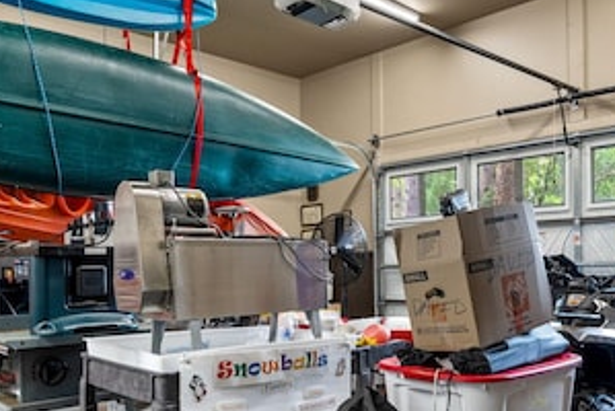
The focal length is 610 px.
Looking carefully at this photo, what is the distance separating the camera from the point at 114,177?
9.68ft

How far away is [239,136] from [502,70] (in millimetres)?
4445

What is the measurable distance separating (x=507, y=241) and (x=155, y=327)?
121cm

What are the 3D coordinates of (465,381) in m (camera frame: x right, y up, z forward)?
(0.49, -0.54, 1.80)

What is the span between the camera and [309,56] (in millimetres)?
8363

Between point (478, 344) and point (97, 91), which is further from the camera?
point (97, 91)

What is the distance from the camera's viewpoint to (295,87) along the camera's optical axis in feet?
30.3

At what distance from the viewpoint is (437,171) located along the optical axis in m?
7.42

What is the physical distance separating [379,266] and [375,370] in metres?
5.41

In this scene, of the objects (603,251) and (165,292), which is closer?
(165,292)

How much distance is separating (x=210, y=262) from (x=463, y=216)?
0.83 metres

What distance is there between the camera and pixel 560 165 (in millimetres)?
6218

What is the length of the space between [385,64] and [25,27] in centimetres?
585

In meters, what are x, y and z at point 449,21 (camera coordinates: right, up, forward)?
(1.65, 2.08, 7.22)

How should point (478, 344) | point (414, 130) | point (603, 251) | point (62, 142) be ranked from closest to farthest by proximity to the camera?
1. point (478, 344)
2. point (62, 142)
3. point (603, 251)
4. point (414, 130)

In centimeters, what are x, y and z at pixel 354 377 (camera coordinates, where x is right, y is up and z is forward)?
(19, -68, 233)

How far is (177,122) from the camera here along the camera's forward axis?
3.07 meters

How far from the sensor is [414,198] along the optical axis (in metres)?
7.71

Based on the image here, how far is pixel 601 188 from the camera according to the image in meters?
5.87

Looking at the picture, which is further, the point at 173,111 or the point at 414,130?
the point at 414,130

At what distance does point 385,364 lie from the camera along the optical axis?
6.84 ft

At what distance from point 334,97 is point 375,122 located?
89 cm

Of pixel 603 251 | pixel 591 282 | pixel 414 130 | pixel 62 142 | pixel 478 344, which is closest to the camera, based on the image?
pixel 478 344
